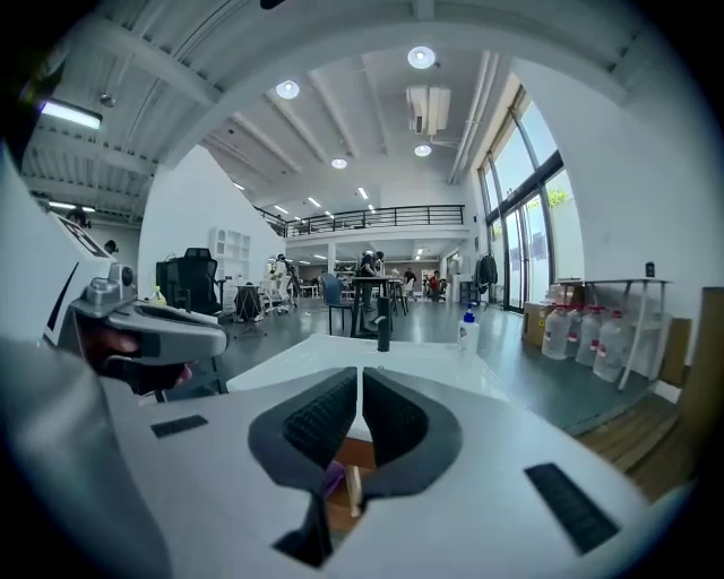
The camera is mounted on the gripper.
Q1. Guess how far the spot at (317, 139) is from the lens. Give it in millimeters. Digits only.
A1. 5140

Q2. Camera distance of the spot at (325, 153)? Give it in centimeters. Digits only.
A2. 587.9

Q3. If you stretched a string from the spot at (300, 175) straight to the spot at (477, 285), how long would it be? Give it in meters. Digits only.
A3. 8.298

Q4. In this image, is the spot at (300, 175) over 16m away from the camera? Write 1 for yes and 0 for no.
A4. 0

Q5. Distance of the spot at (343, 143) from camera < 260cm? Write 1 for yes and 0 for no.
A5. 0

